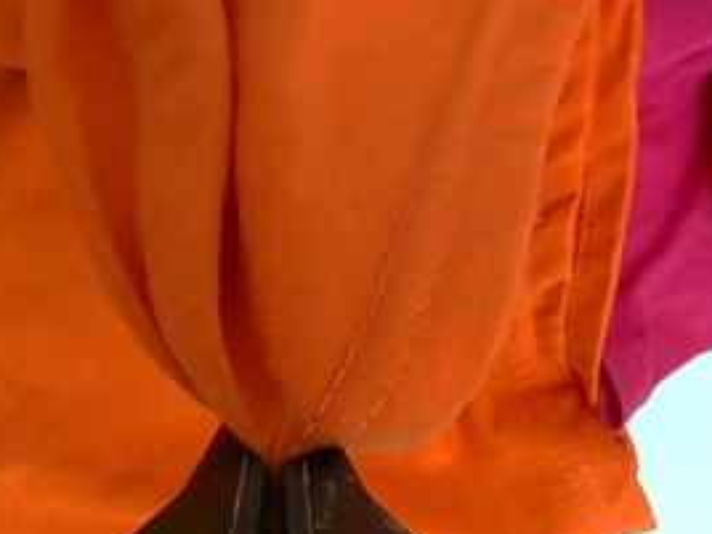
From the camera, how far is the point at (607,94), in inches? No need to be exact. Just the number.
10
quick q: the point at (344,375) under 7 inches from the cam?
Yep.
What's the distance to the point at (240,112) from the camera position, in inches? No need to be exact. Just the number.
6
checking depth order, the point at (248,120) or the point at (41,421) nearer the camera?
point at (248,120)
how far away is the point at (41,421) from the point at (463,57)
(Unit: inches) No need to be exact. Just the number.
6
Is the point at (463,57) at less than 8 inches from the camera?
Yep.
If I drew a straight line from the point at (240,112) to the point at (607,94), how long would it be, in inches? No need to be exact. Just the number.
5
